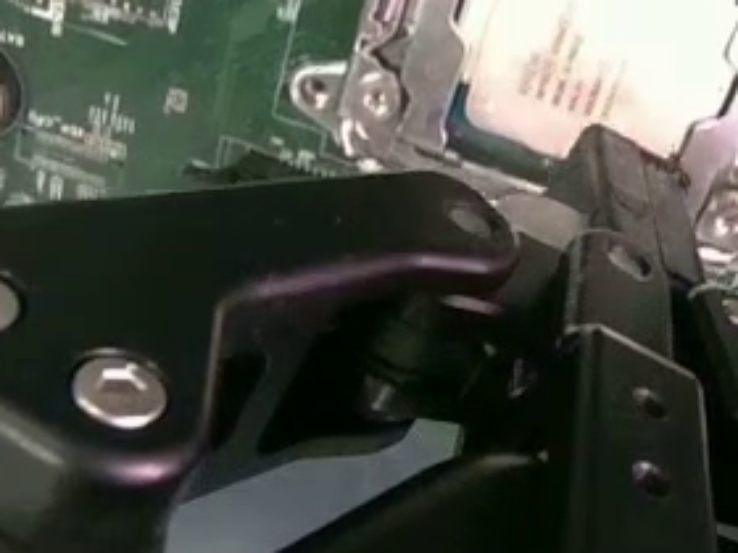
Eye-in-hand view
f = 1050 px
* **the spot at (470, 25) depth from viewpoint:** 18.4 centimetres
* **more remote of the socket located at (591, 40) and the spot at (59, 6):** The spot at (59, 6)
* **range to the spot at (170, 388):** 7.8 centimetres
* **camera depth of the spot at (707, 246):** 19.6 centimetres
* **more distant: the spot at (631, 483) or the spot at (652, 351):** The spot at (652, 351)
